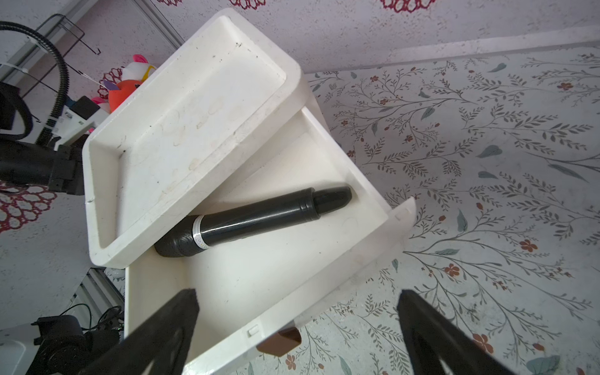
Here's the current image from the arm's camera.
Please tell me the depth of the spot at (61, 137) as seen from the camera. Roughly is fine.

Its depth is about 13 inches.

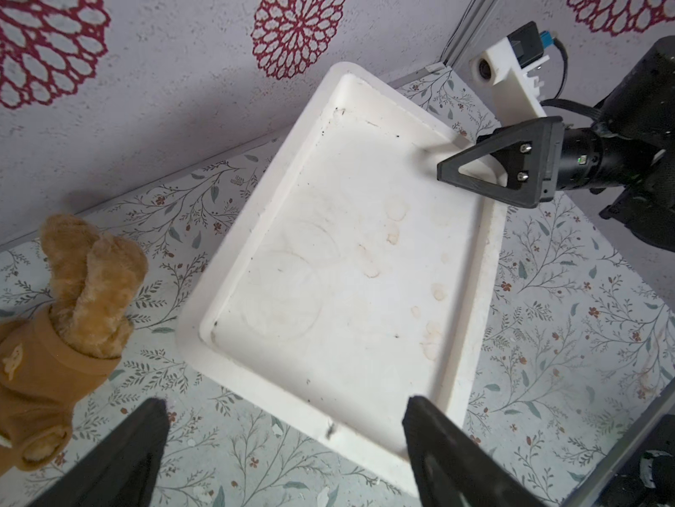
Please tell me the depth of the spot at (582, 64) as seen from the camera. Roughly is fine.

Its depth is about 24 inches.

